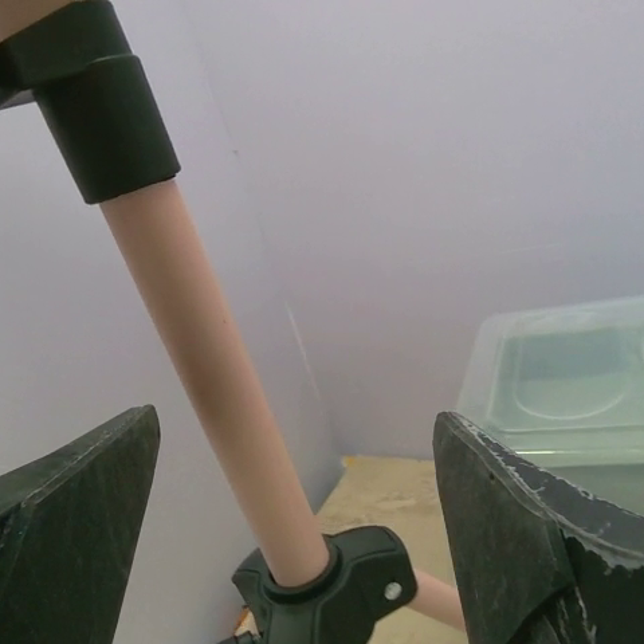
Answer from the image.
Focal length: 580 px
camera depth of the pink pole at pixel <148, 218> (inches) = 5
